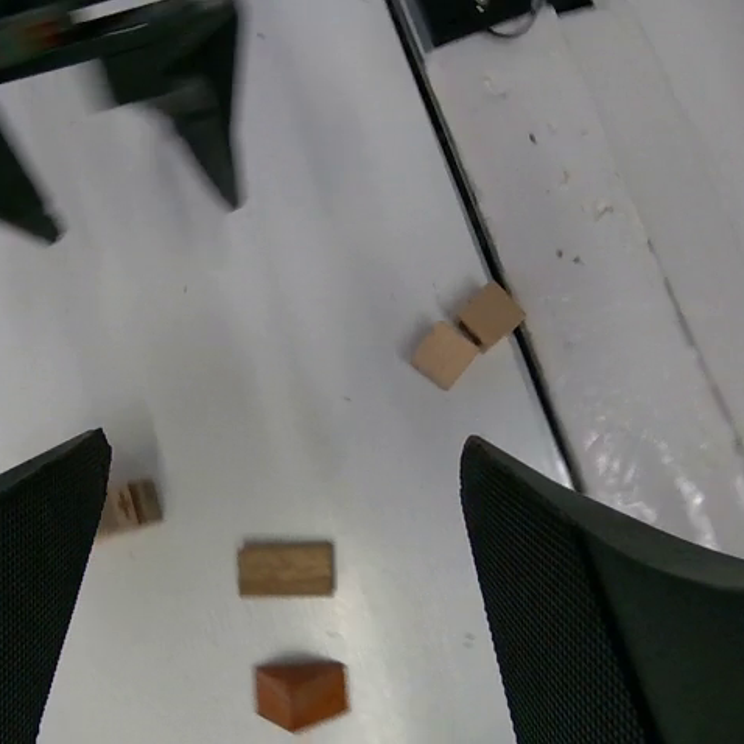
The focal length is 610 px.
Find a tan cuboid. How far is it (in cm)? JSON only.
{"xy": [287, 568], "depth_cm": 37.8}
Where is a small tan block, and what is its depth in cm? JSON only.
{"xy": [133, 505], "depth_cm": 38.5}
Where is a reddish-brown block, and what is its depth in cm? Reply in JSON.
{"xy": [302, 691], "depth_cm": 36.2}
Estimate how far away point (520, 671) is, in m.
0.107
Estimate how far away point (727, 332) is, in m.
0.371
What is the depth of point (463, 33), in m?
0.411
